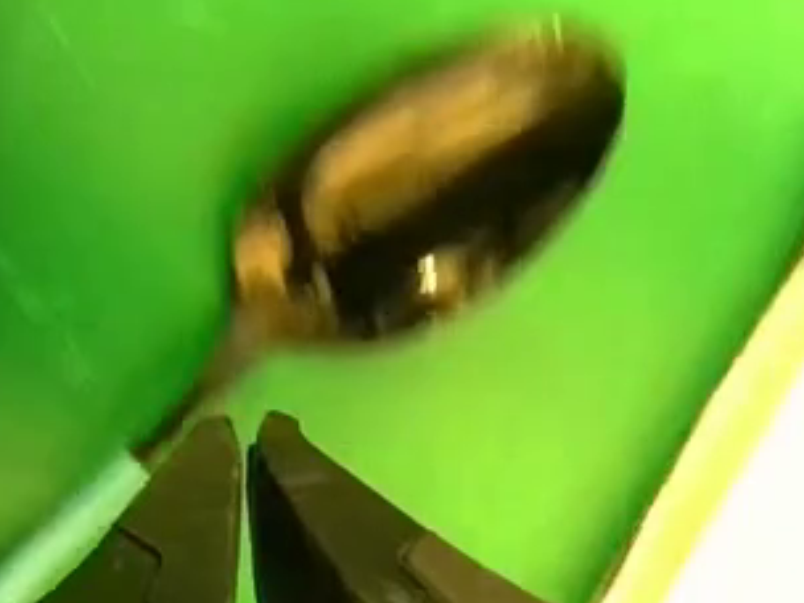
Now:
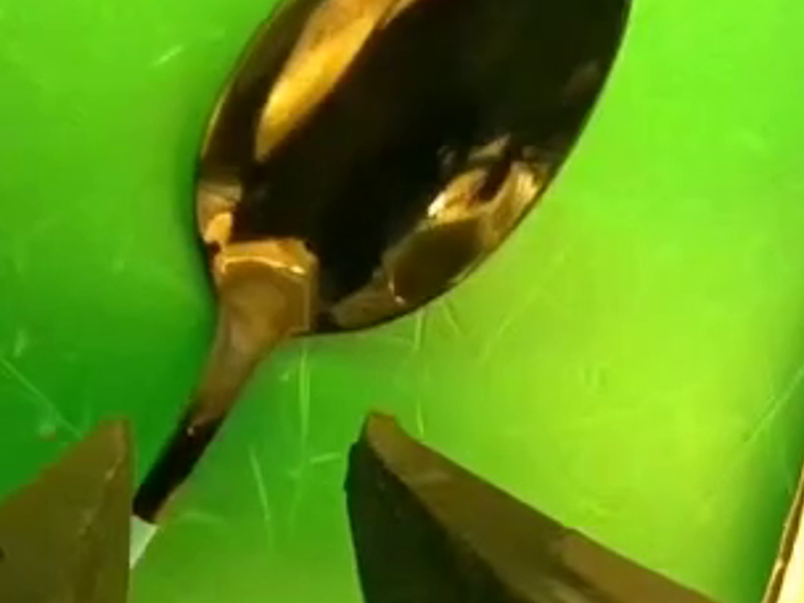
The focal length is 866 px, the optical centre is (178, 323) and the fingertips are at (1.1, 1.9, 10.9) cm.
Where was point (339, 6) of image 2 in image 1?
[393, 119]
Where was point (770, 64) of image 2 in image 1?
[694, 220]
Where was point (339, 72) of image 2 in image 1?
[378, 171]
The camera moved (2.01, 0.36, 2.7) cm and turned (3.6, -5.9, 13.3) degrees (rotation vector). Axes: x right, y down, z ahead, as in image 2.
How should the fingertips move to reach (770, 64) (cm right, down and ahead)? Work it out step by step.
Same point in image 1: (694, 220)
Lens distortion: small
With the camera's turn undone = (694, 220) rotated by (-3.6, 5.9, -13.3) degrees = (782, 136)
Parallax in y = 136 - 64 = 72 px
Pixels from centre = 136 - 323 = -187 px
Depth = (focal length · move down - pixels from centre · move ahead) / parallax = (866 · 0.36 - (-187) · 2.7) / 72 = (311.76 - (-504.9)) / 72 = 816.66 / 72 = 11.3 cm
Right of the camera ≈ 7.9 cm
Down from the camera ≈ -3.4 cm
From the fingertips = (right, down, depth) - fingertips = (7.9, -3.4, 11.3) - (1.1, 1.9, 10.9) = (6.8, -5.3, 0.4) cm
Between the fingers? no
